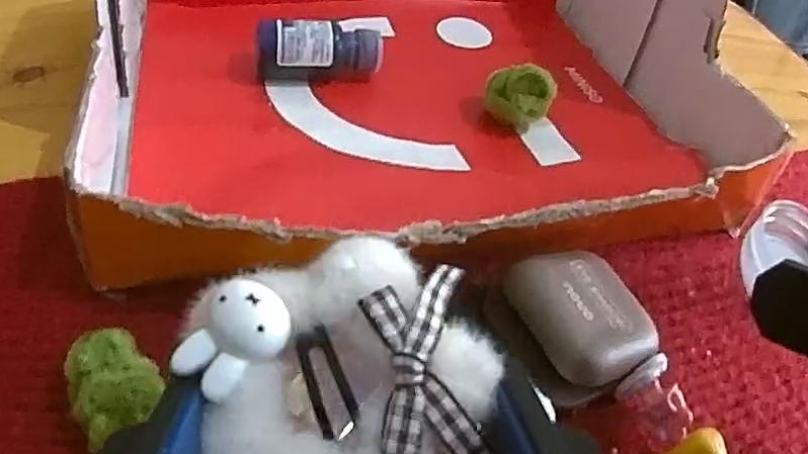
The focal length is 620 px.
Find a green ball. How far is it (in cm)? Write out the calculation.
Location: (517, 94)
Endpoints: (490, 76), (548, 113)
Apparent span = √((548 - 490)² + (113 - 76)²) = 69 px
True span ≈ 3.1 cm
Distance from the camera = focal length × true span / apparent span = 620 × 3.1 / 69 = 27.9 cm
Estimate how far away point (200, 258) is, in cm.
17.4
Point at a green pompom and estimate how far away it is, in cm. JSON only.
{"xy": [110, 390], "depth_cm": 14.0}
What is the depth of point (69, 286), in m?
0.19
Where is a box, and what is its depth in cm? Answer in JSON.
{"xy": [280, 177], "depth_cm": 23.3}
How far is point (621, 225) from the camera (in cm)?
20.3
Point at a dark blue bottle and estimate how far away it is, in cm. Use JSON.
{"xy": [318, 49], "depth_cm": 27.1}
